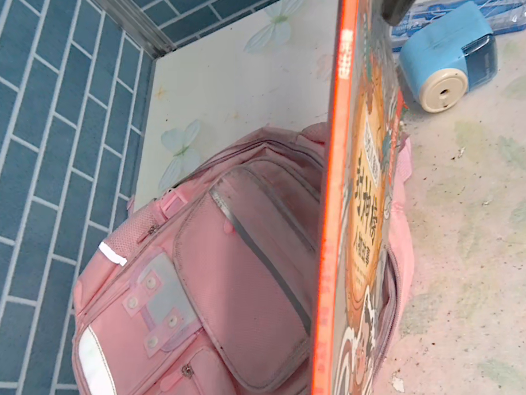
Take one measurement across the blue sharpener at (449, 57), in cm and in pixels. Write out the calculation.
True size ≈ 7.4 cm
Edge pixels: (428, 25), (470, 88)
Size in pixels = √((470 − 428)² + (88 − 25)²) = 76 px
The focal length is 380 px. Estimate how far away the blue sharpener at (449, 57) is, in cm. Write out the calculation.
Depth = focal length × true size / size in pixels = 380 × 7.4 / 76 = 37.0 cm
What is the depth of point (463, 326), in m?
0.353
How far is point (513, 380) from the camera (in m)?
0.325
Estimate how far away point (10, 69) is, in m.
0.501
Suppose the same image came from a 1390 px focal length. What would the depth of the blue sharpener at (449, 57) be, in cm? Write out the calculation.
Depth = focal length × true size / size in pixels = 1390 × 7.4 / 76 = 135.3 cm
